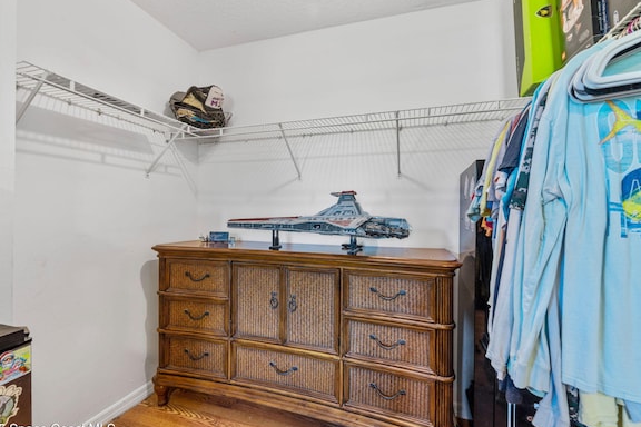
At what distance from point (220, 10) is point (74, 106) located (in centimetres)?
95

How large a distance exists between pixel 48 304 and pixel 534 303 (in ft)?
5.93

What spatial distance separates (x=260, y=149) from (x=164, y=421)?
1.65 meters

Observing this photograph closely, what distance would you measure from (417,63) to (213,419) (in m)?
2.26

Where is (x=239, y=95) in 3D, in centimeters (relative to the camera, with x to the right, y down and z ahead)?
(-56, -83, 202)

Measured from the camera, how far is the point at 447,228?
160 centimetres

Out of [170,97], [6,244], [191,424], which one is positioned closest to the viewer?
[6,244]

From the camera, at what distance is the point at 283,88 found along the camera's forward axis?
6.30 ft

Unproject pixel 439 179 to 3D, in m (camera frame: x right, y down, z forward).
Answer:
(0.67, -0.19, 1.63)

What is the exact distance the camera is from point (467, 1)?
160 centimetres

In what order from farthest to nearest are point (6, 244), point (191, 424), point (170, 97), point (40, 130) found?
point (170, 97), point (191, 424), point (40, 130), point (6, 244)

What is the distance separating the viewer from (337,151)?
5.96ft

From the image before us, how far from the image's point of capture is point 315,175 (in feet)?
6.09

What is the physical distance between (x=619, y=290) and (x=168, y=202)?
2.08 meters

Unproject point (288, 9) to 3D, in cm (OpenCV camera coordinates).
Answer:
(-18, -118, 167)

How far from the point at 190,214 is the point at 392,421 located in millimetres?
1730

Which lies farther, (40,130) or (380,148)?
(380,148)

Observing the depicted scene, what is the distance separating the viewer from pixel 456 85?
1.62 metres

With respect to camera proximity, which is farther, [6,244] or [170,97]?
[170,97]

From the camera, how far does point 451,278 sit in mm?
1181

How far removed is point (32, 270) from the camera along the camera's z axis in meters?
1.23

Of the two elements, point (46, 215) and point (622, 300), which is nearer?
point (622, 300)

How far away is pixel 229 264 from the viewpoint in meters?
1.49
